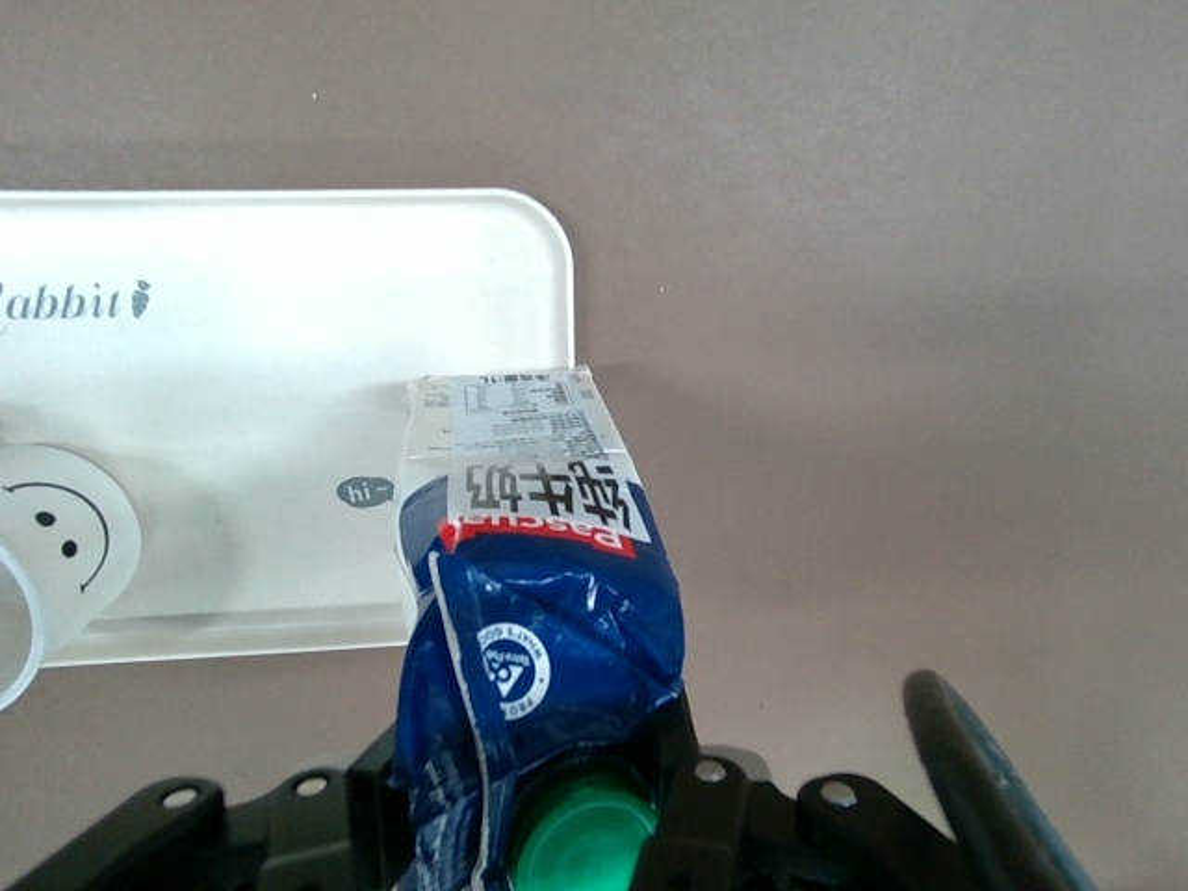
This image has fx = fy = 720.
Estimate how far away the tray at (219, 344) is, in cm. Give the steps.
Actual size ≈ 22.4 cm
Opposite edges: (285, 193), (289, 650)
Apparent size = √((289 − 285)² + (650 − 193)²) = 457 px
Distance = focal length × actual size ÷ apparent size = 720 × 22.4 ÷ 457 = 35.3 cm
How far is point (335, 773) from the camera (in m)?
0.12
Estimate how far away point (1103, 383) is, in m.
0.38
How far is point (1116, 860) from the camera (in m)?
0.48
